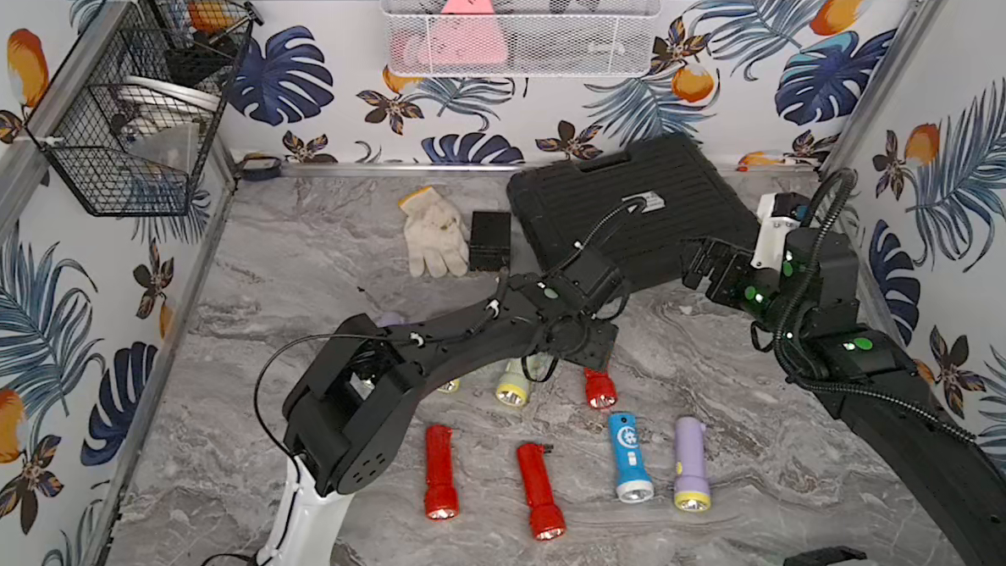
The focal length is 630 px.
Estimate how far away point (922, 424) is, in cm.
50.8
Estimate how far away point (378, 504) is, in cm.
84.6
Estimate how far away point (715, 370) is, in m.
0.974
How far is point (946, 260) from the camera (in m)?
0.953
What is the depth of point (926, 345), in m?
1.001
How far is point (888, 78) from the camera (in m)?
1.061
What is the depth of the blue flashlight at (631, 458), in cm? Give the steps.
Endpoints: (625, 413), (637, 504)
Actual size ≈ 11.9 cm
Apparent size = √((637 − 625)² + (504 − 413)²) = 92 px
Distance = focal length × actual size / apparent size = 630 × 11.9 / 92 = 81.5 cm
